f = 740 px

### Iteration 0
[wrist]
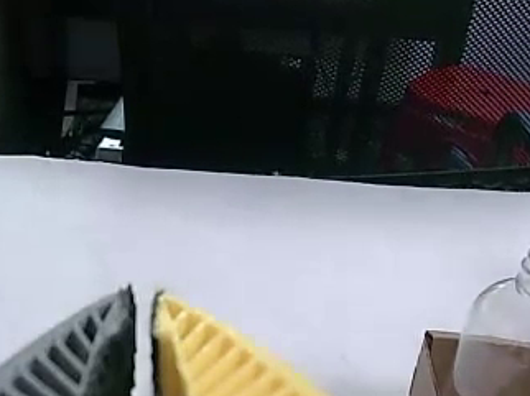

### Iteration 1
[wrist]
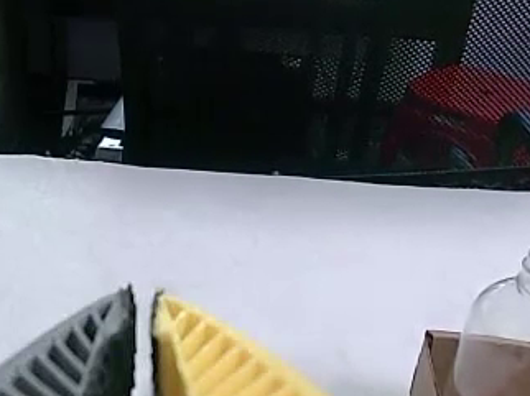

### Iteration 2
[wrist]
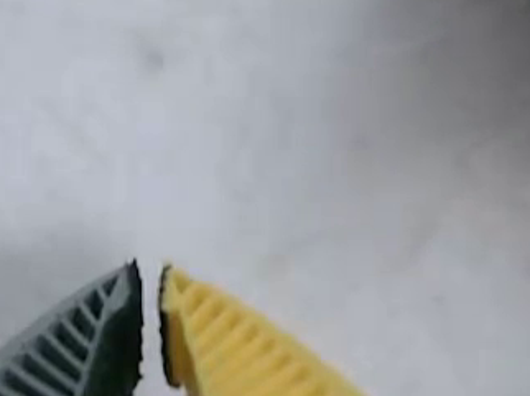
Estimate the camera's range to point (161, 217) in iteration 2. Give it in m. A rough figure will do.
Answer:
0.15
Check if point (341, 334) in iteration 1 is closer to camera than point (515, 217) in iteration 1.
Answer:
yes
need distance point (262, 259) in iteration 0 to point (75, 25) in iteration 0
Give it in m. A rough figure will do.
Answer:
1.65
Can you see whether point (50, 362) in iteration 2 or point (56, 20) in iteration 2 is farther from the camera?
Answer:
point (56, 20) in iteration 2
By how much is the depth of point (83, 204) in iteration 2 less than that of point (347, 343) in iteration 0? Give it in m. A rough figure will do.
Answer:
0.28
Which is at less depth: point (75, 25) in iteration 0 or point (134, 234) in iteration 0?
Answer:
point (134, 234) in iteration 0
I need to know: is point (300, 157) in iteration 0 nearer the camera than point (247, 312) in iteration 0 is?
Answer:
no
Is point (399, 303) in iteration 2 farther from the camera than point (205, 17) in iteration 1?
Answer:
no
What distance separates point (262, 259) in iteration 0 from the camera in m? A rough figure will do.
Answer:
0.49
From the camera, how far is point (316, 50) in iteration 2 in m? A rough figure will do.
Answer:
0.16
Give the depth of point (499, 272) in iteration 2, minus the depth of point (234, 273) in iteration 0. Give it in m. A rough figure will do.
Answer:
-0.32
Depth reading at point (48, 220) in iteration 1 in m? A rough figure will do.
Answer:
0.50
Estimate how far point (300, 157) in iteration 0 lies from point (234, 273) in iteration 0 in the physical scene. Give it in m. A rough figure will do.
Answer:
0.36
